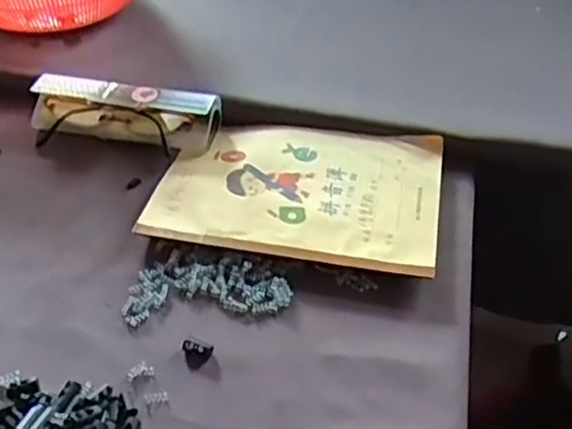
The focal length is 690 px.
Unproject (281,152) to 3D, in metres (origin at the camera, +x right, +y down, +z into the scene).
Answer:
(-0.004, -0.049, 0.550)

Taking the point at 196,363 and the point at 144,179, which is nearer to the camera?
the point at 196,363

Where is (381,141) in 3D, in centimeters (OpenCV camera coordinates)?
(7.7, -5.9, 55.9)

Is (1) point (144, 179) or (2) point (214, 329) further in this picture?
(1) point (144, 179)

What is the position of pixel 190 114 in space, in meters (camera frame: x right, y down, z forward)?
(-0.078, -0.081, 0.564)

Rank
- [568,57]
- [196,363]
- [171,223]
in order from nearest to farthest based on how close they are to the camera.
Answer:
[196,363] → [171,223] → [568,57]

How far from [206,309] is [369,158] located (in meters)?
0.184

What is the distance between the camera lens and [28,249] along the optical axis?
1.617ft

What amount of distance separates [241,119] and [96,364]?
252 millimetres

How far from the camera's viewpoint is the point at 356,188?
52.3 centimetres

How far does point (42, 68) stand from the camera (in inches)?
25.21

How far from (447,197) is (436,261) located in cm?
7.9

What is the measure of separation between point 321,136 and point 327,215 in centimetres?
9.0

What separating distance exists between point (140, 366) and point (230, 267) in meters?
0.091

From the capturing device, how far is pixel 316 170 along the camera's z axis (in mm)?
534

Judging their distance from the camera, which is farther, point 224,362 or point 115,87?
point 115,87

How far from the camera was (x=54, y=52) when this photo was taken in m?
0.655

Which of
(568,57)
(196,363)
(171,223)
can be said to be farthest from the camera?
(568,57)

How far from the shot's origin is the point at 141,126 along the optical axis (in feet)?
1.886

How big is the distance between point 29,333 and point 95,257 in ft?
0.231

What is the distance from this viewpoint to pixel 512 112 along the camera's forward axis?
798 millimetres

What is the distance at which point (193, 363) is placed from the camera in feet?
1.389

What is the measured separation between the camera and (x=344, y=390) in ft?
1.349
